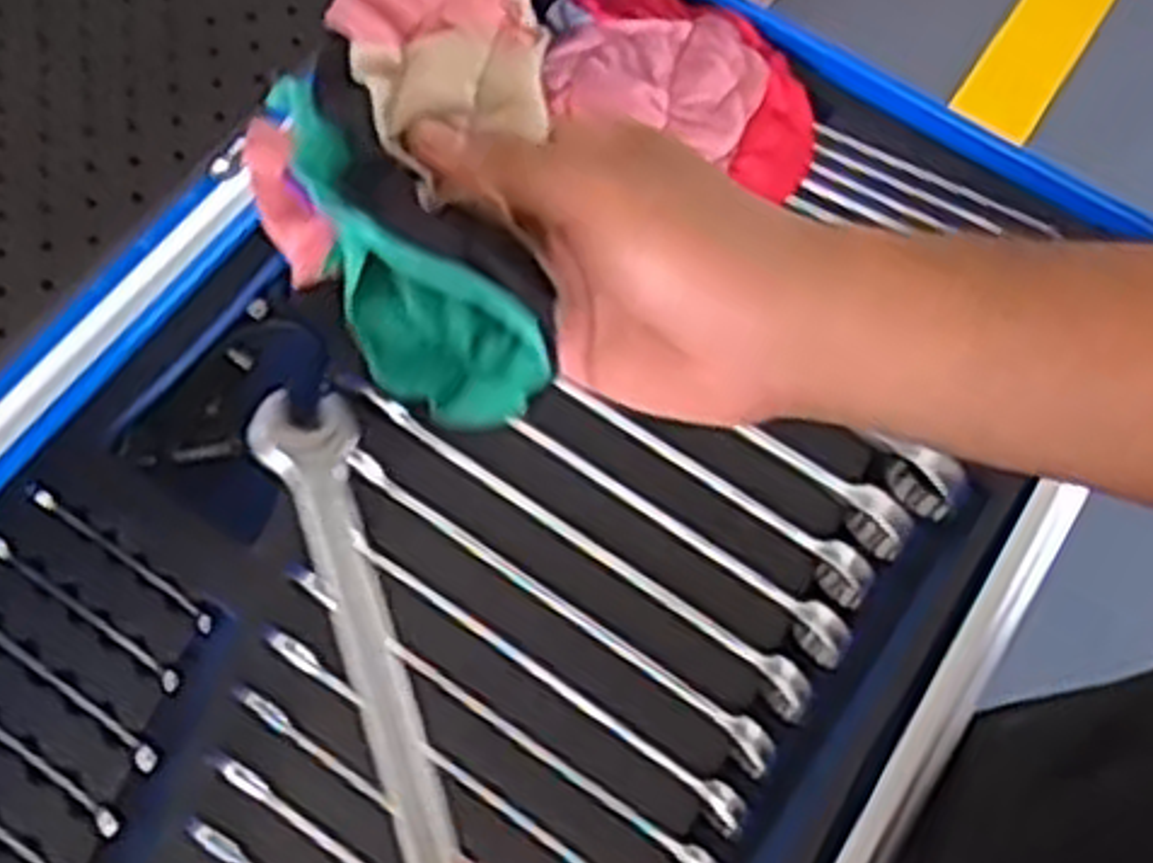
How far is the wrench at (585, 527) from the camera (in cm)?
63.0
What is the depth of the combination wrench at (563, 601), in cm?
61.5
